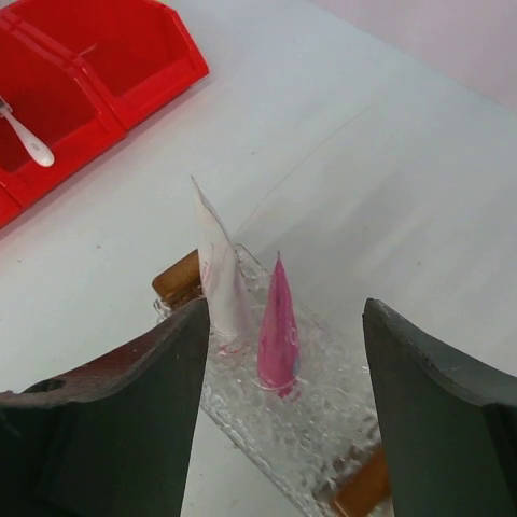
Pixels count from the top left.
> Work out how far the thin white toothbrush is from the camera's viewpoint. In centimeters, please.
37.9 centimeters
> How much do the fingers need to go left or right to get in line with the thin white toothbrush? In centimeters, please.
Left 23.1 centimeters
